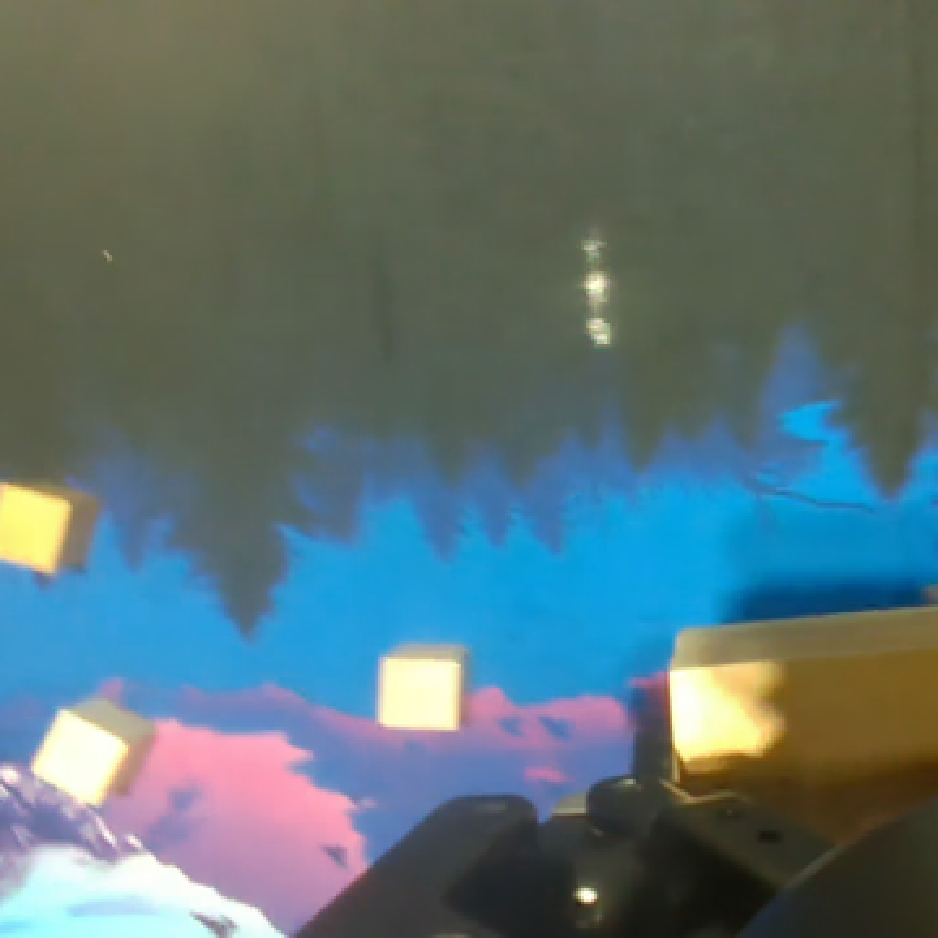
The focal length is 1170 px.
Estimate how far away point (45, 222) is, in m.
0.498
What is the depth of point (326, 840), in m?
0.516
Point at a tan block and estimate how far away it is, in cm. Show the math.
Location: (40, 532)
Opposite edges: (29, 570), (51, 487)
Apparent span = √((51 - 29)² + (570 - 487)²) = 86 px
Physical span ≈ 3.5 cm
Distance = focal length · physical span / apparent span = 1170 · 3.5 / 86 = 47.6 cm
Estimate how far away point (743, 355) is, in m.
0.503
